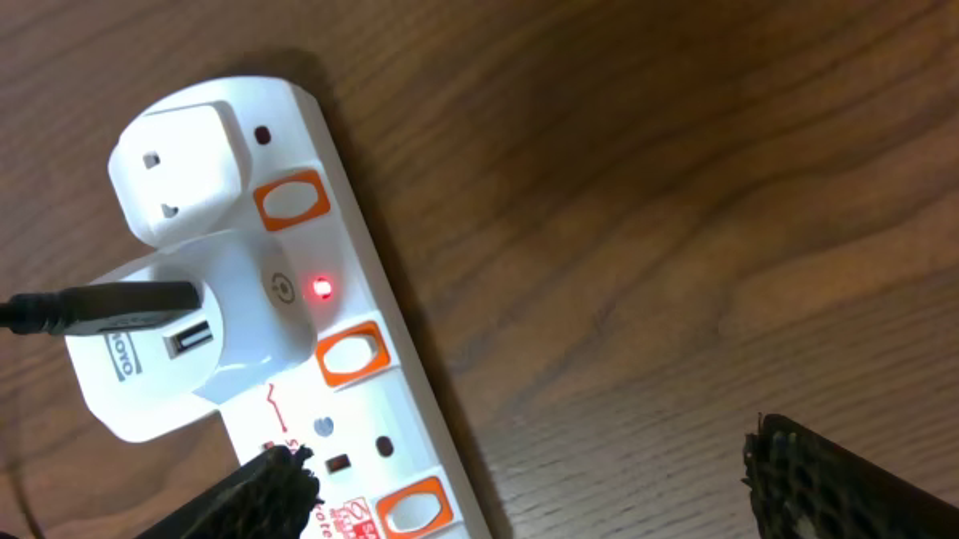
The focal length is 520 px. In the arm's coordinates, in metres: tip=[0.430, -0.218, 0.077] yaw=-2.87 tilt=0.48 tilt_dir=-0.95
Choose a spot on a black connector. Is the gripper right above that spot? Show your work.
Black connector: pixel (116, 307)
Spot straight below the gripper: (553, 392)
Error right in the image: about -0.091 m
Error up in the image: about 0.031 m
Image right, in the arm's axes = (cos(yaw), sin(yaw)) = (cos(-2.87), sin(-2.87)) = (-0.963, -0.268)
Image up, in the arm's axes = (-sin(yaw), cos(yaw)) = (0.268, -0.963)
Move = error right * image right + error up * image up = -0.091 * (-0.963, -0.268) + 0.031 * (0.268, -0.963) = (0.096, -0.005) m
New position = tip + move = (0.430, -0.218) + (0.096, -0.005) = (0.526, -0.223) m
Length of the move = sqrt(0.096^2 + (-0.005)^2) = 0.096 m
Lined up (within 0.02 m)? 0.096 >= 0.02, so no
